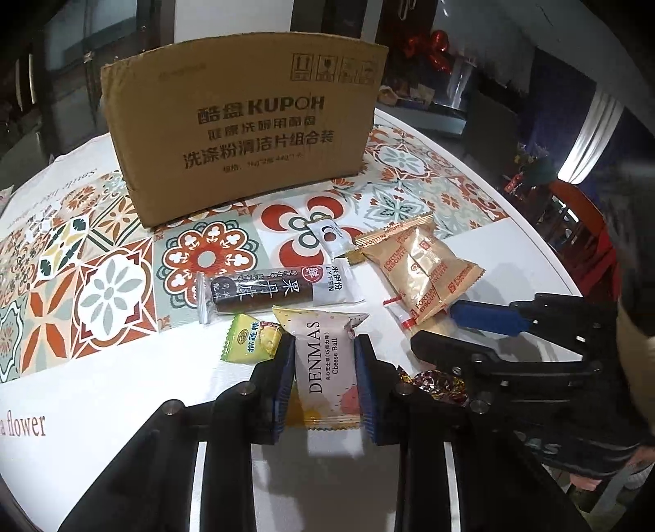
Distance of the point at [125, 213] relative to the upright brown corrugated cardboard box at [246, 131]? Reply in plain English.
roughly 6 in
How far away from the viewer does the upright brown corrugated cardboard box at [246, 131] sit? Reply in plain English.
I'd estimate 6 in.
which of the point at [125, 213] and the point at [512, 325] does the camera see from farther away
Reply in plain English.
The point at [125, 213] is more distant.
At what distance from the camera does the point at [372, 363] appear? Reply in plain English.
Roughly 4 in.
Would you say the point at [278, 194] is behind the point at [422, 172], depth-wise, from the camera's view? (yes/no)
no
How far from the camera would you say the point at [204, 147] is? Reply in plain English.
About 6 in from the camera.
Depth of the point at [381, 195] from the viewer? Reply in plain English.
Close to 10 in.
